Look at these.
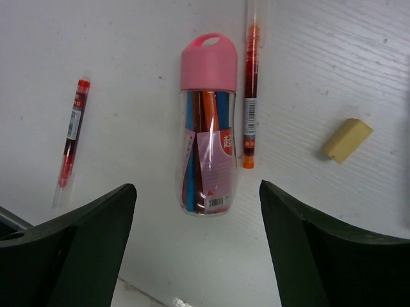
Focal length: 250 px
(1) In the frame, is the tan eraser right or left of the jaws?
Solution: Right
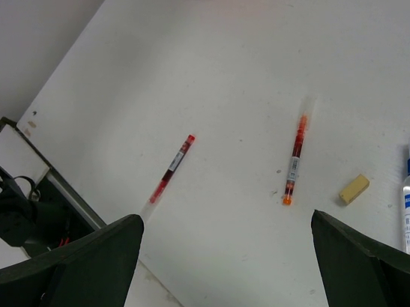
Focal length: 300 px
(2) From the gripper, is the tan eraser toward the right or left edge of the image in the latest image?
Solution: Right
